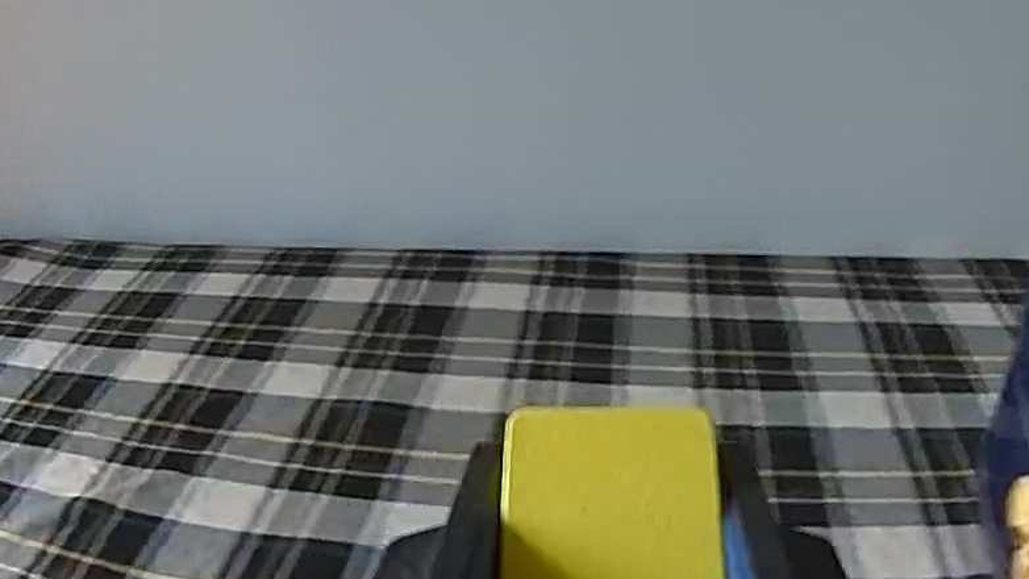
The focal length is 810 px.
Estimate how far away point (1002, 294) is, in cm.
35.1
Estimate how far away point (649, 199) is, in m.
0.380
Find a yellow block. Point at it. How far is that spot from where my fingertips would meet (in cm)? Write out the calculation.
Where the fingertips would meet: pixel (606, 476), depth ~ 13.1 cm
Yellow block: pixel (605, 492), depth ~ 10.1 cm
Ahead = object depth - fingertip depth = 10.1 - 13.1 = -3.0 cm
Right of the fingertips ~ 0.0 cm
Down from the fingertips ~ -0.6 cm
Total distance = sqrt(ahead**2 + right**2 + down**2) = sqrt((-3.0)**2 + 0.0**2 + (-0.6)**2) = 3.1 cm
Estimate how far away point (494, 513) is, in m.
0.100
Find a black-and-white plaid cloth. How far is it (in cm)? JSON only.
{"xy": [28, 462], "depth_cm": 23.3}
